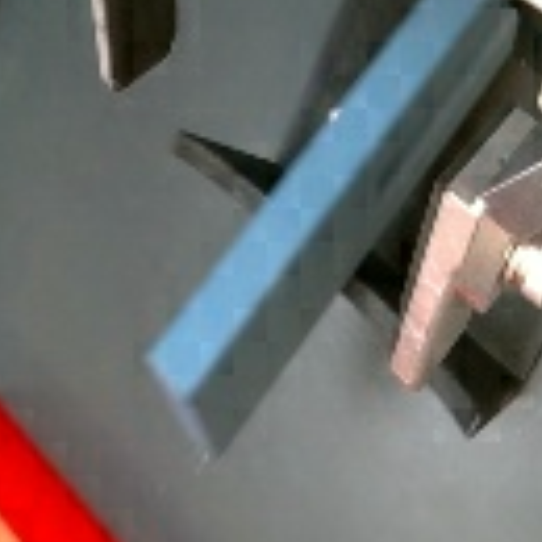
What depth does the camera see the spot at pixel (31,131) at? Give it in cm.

Approximately 36.8 cm

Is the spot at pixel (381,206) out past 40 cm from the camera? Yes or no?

No

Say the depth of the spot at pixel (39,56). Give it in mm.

Approximately 365 mm

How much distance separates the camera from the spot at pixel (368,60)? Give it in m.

Approximately 0.264 m

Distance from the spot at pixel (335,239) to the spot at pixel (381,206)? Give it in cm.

Approximately 2.4 cm

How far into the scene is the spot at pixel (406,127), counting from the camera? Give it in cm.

Approximately 19.5 cm

